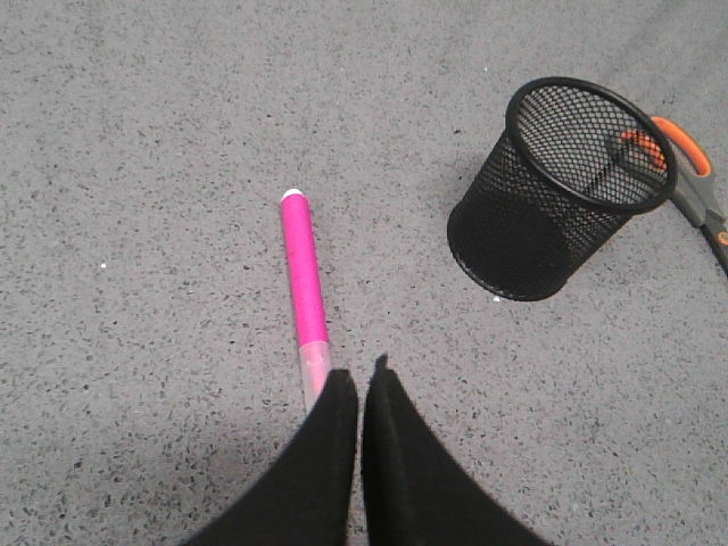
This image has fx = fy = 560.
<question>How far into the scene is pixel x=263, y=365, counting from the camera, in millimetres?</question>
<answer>The depth is 277 millimetres.</answer>
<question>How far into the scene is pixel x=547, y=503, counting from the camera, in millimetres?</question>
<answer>The depth is 273 millimetres.</answer>
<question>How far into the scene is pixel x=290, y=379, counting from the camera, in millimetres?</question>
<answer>The depth is 276 millimetres.</answer>
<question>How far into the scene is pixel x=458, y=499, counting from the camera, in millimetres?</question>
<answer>The depth is 70 millimetres.</answer>
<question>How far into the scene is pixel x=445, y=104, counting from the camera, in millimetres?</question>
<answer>The depth is 418 millimetres.</answer>
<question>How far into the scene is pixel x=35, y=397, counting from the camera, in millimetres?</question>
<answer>The depth is 246 millimetres.</answer>
